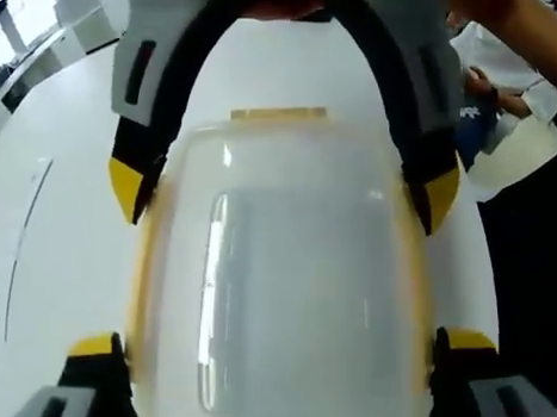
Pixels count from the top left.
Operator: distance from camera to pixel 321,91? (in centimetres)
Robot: 28.3 cm
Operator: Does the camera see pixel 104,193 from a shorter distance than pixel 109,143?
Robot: Yes
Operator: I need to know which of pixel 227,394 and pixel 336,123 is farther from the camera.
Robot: Pixel 336,123
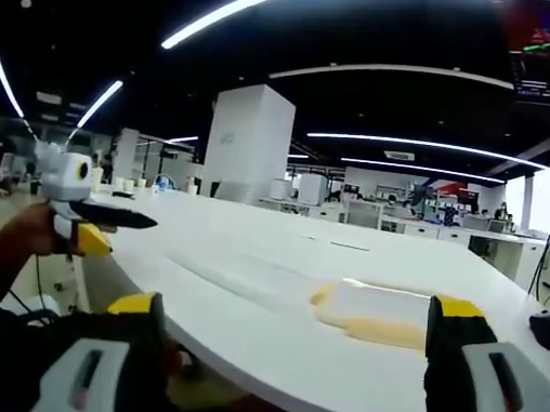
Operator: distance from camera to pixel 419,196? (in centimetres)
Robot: 483.2 cm
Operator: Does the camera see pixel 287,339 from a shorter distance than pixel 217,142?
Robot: Yes
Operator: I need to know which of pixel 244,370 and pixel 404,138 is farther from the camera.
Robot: Pixel 404,138
